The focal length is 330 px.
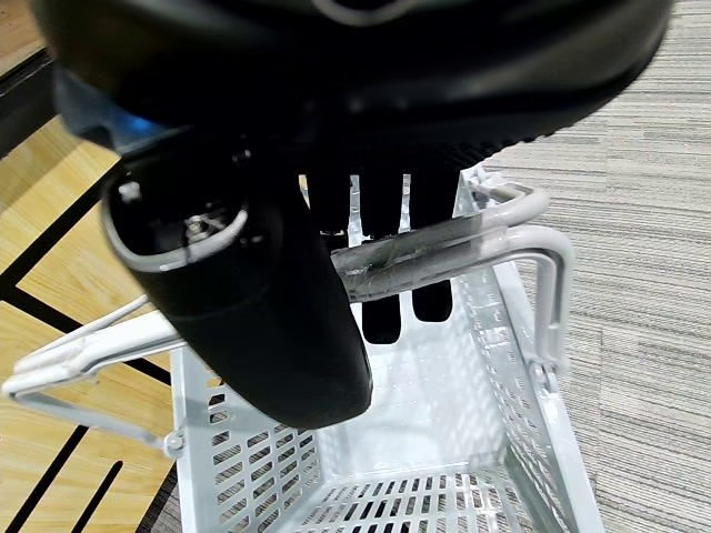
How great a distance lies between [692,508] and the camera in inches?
17.49

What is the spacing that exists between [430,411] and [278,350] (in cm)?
36.7

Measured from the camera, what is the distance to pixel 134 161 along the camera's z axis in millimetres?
53

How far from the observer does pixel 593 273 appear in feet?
2.257

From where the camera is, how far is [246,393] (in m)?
0.074

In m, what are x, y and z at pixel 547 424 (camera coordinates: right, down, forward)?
(0.103, 0.078, 0.178)

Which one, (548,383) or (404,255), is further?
(548,383)

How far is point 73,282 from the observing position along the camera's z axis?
15.05 inches

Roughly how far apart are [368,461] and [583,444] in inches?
14.79

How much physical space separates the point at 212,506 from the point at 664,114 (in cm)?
130.1

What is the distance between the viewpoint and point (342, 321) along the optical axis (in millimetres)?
73

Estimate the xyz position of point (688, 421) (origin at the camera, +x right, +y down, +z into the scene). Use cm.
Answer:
(51.1, 22.1, 50.4)

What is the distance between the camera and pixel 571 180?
850 mm

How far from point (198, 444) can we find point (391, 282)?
0.237 m

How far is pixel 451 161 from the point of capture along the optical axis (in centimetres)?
8.3

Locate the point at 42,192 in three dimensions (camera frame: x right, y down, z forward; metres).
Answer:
(-0.315, -0.086, 0.338)

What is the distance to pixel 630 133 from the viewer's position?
892 millimetres

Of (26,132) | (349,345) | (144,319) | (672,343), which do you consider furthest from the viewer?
(672,343)

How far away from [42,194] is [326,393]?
0.418 m

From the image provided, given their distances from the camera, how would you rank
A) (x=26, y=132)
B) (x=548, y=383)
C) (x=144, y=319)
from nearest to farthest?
(x=144, y=319)
(x=548, y=383)
(x=26, y=132)

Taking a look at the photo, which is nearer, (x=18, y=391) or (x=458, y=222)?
(x=458, y=222)

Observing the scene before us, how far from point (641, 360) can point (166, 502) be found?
0.839 metres

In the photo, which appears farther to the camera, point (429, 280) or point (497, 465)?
point (497, 465)
